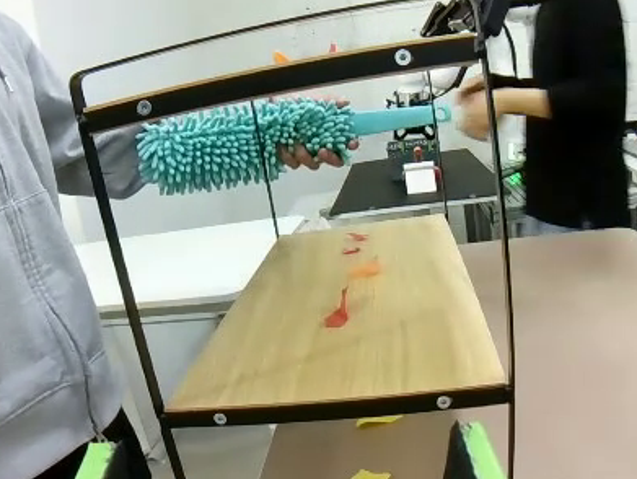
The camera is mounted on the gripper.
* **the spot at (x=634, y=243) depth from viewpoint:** 94 cm
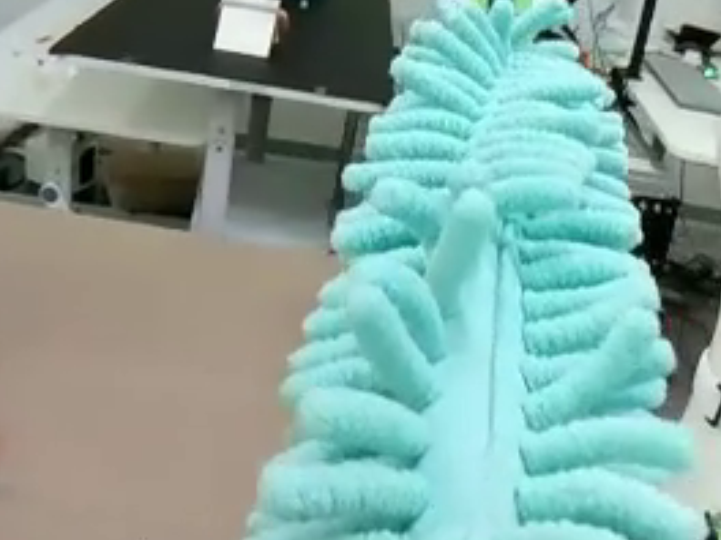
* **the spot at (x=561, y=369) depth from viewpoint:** 16 cm
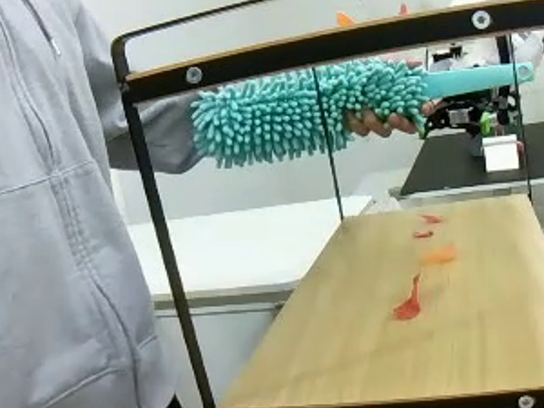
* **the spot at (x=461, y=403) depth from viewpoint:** 30 cm
